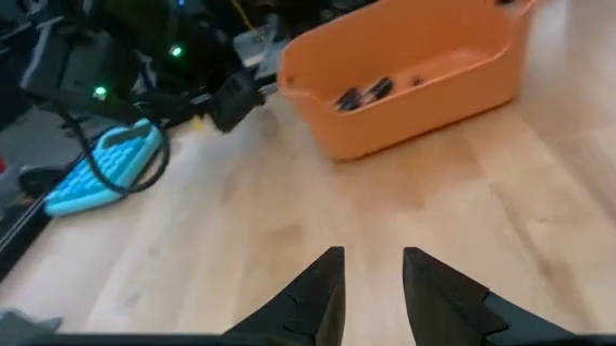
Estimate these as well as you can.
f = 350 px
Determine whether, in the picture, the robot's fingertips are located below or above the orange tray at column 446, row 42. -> below
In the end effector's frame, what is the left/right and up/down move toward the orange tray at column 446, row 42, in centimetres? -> right 9.2 centimetres, up 8.4 centimetres
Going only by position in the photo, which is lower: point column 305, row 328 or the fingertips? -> point column 305, row 328
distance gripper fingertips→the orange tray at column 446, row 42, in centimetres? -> approx 33.3 centimetres
